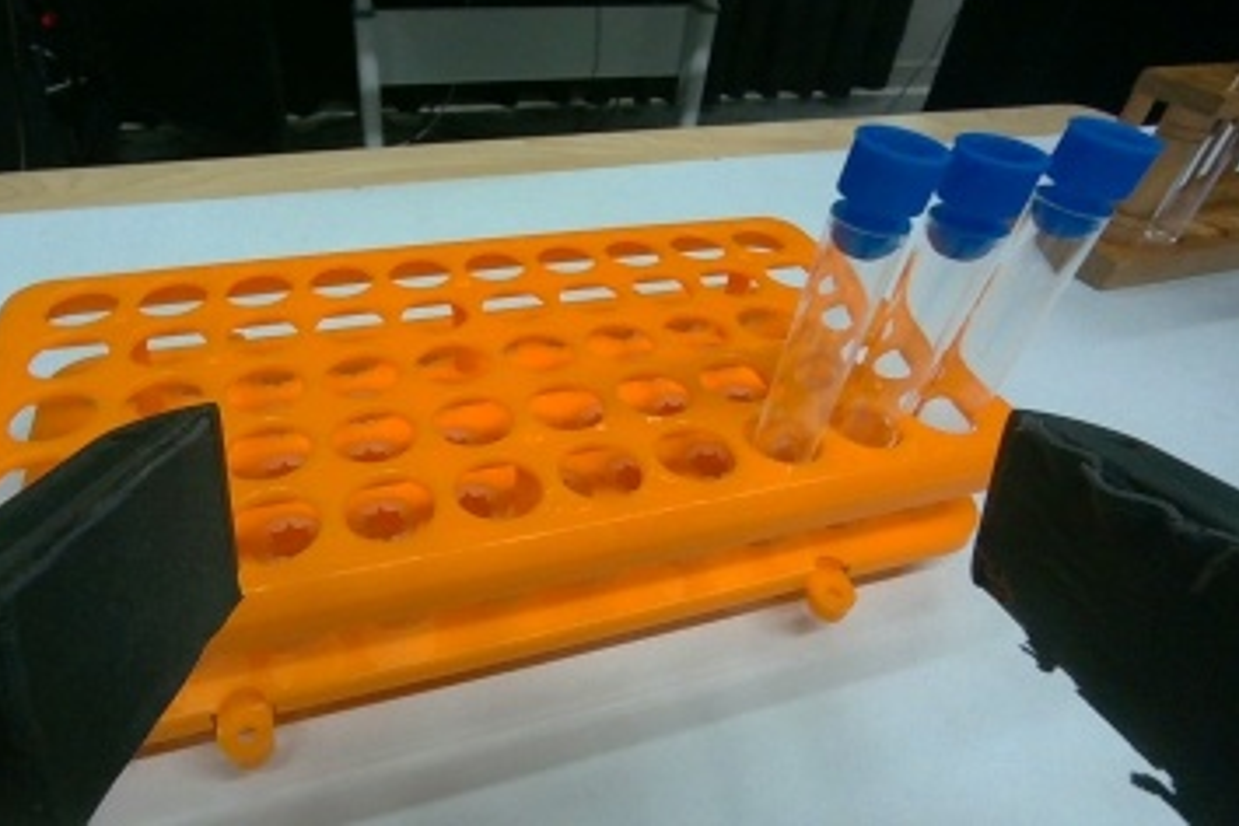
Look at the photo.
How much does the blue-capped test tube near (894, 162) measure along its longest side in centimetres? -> 7.1 cm
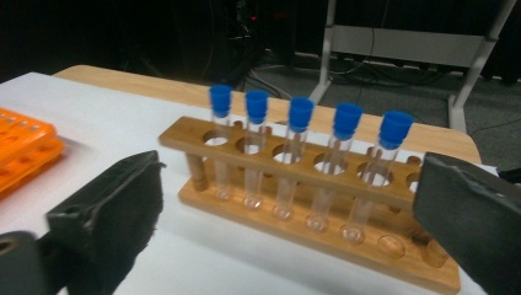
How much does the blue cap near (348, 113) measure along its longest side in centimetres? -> 2.2 cm
